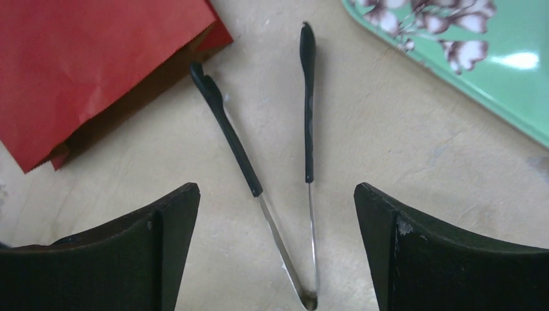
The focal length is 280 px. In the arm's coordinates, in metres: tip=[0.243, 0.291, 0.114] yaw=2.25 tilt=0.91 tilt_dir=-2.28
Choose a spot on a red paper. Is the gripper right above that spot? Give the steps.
Red paper: at (85, 46)
Going straight down, the gripper lands at: (304, 176)
Gap right in the picture ~ -0.180 m
Gap up in the picture ~ 0.113 m
Picture right, in the arm's axes = (cos(yaw), sin(yaw)) = (cos(2.25), sin(2.25)) = (-0.628, 0.778)
Picture up, in the arm's axes = (-sin(yaw), cos(yaw)) = (-0.778, -0.628)
Move = gap right * picture right + gap up * picture up = -0.180 * (-0.628, 0.778) + 0.113 * (-0.778, -0.628) = (0.025, -0.211) m
New position = tip + move = (0.243, 0.291) + (0.025, -0.211) = (0.268, 0.080) m
Length of the move = sqrt(0.025**2 + (-0.211)**2) = 0.212 m
Lined up (within 0.02 m)? 0.212 >= 0.02, so no
